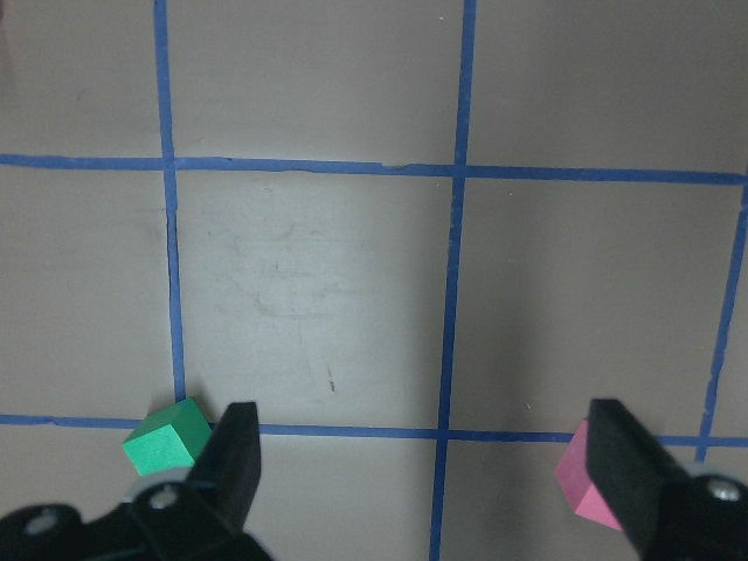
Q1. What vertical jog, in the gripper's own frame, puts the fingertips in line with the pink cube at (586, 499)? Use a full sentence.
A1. In the wrist camera image, the vertical offset of the pink cube at (586, 499) from the gripper's pointing line is 20.1 cm down.

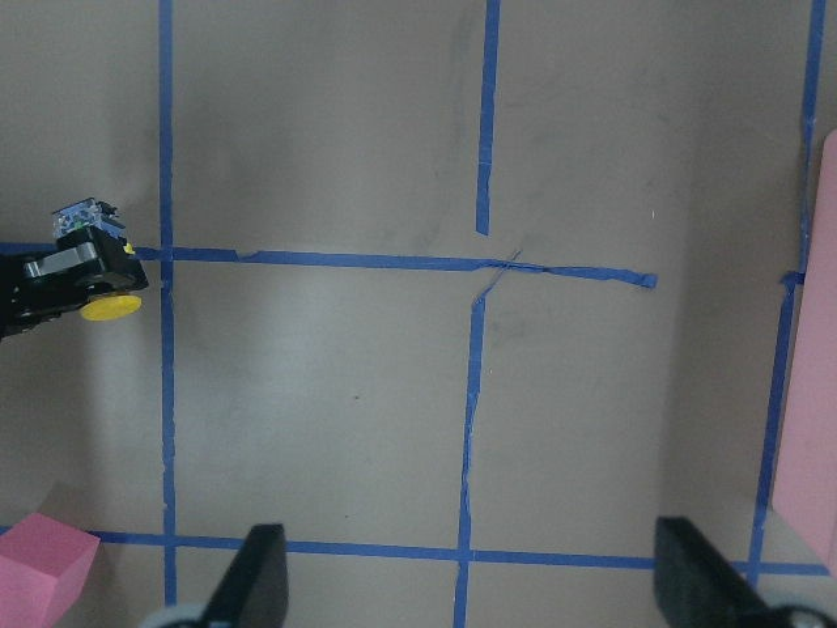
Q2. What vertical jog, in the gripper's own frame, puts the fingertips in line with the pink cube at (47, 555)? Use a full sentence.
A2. In the wrist camera image, the vertical offset of the pink cube at (47, 555) from the gripper's pointing line is 15.8 cm down.

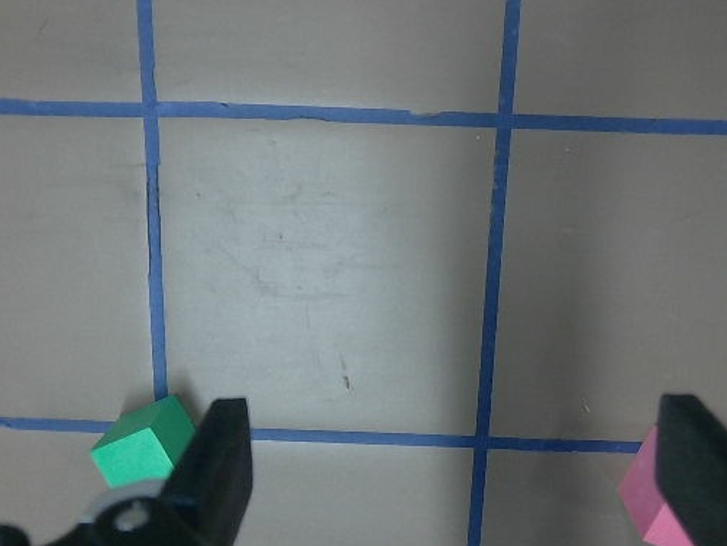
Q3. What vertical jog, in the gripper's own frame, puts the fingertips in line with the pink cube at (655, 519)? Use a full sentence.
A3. In the wrist camera image, the vertical offset of the pink cube at (655, 519) from the gripper's pointing line is 20.4 cm down.

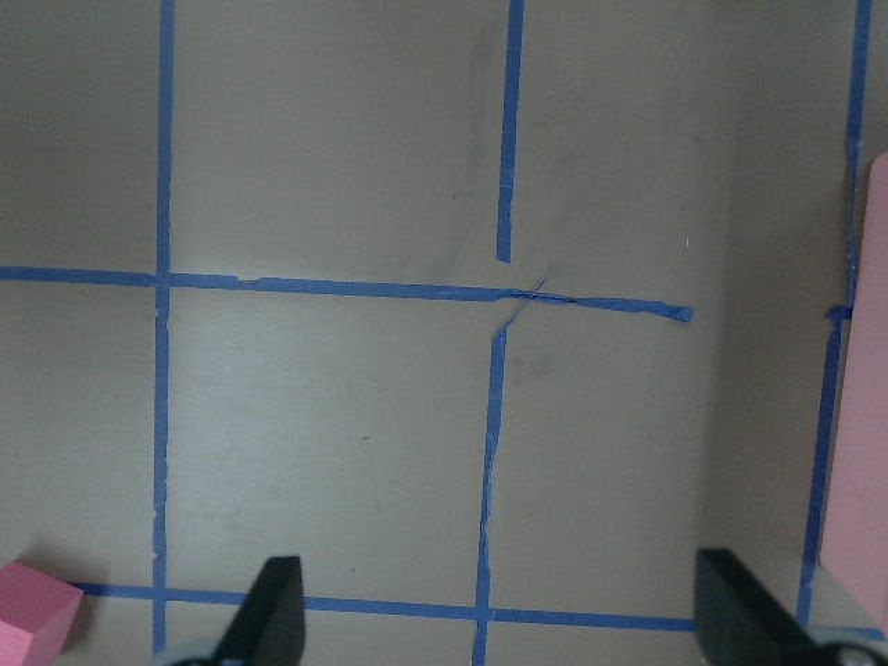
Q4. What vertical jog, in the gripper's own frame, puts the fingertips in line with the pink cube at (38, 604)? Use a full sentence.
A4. In the wrist camera image, the vertical offset of the pink cube at (38, 604) from the gripper's pointing line is 16.4 cm down.

